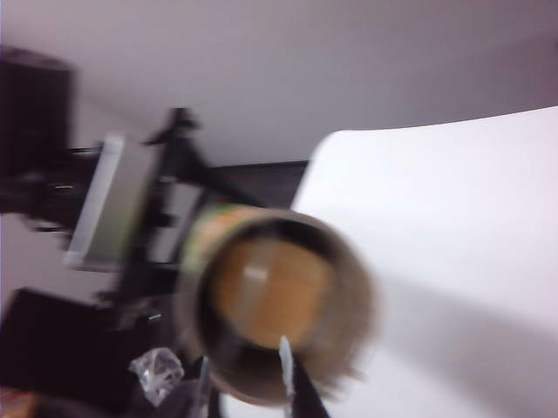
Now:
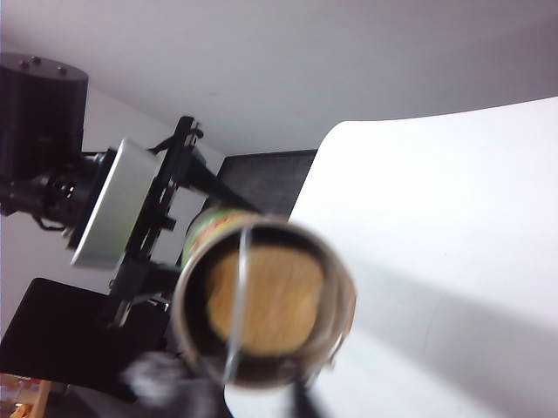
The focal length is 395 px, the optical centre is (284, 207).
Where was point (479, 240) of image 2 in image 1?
[481, 244]
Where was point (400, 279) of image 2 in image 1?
[401, 284]
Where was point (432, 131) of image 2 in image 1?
[430, 137]
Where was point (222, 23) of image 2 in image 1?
[216, 33]
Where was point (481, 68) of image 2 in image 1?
[471, 80]
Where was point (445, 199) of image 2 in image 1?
[445, 204]
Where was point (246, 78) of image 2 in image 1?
[238, 88]
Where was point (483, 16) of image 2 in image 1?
[474, 29]
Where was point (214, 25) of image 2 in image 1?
[207, 35]
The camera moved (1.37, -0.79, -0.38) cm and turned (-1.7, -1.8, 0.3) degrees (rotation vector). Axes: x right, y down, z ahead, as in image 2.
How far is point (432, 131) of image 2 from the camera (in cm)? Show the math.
In image 1: (430, 137)
Lens distortion: small
Without the rotation = (430, 137) rotated by (1.7, 1.8, -0.3) degrees = (445, 123)
Parallax in x = 445 - 432 = 13 px
Pixels from centre = 445 - 284 = 161 px
Depth = (focal length * move right - pixels from centre * move ahead) / parallax = (395 * 1.37 - 161 * (-0.38)) / 13 = (541.15 - (-61.18)) / 13 = 602.33 / 13 = 46.3 cm
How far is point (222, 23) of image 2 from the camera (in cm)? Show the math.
In image 1: (216, 33)
Lens distortion: small
Without the rotation = (216, 33) rotated by (1.7, 1.8, -0.3) degrees = (227, 20)
Parallax in x = 227 - 222 = 5 px, too small to triangulate
Depth: about 110.0 cm
